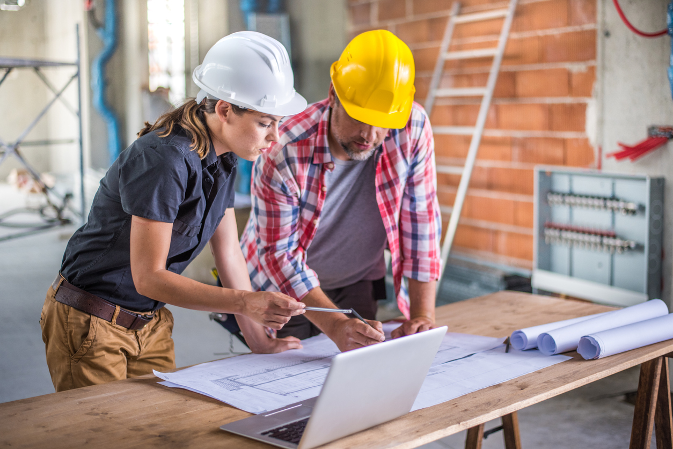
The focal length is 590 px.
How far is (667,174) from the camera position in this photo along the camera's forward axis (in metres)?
2.90

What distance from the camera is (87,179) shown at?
442 cm

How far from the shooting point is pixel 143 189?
3.96ft

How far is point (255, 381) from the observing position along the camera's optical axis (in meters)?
1.31

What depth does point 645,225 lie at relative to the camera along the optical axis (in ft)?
9.58

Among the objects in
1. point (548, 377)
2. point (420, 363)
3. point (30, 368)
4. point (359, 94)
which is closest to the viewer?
point (420, 363)

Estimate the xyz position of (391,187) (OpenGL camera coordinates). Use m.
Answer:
(0.17, 0.11, -1.82)

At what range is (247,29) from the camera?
531 centimetres

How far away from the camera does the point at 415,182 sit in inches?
73.2

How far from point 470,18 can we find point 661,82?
5.03 feet

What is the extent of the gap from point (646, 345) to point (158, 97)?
13.4ft

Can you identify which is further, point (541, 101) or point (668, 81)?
point (541, 101)

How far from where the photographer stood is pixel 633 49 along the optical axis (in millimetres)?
3002

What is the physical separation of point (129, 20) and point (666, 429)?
4.32 m

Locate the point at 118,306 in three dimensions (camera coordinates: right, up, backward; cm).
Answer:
(-53, -20, -142)

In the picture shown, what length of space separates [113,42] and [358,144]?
11.1 feet

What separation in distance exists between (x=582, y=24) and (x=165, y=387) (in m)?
3.09

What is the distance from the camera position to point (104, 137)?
4.44 metres

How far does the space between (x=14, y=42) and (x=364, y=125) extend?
3327mm

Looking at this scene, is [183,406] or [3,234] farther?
[3,234]

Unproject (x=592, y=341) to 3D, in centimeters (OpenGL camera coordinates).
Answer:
(62, -28, -143)

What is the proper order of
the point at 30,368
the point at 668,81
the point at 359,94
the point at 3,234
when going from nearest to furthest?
the point at 359,94 → the point at 668,81 → the point at 30,368 → the point at 3,234

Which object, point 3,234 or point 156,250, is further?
point 3,234
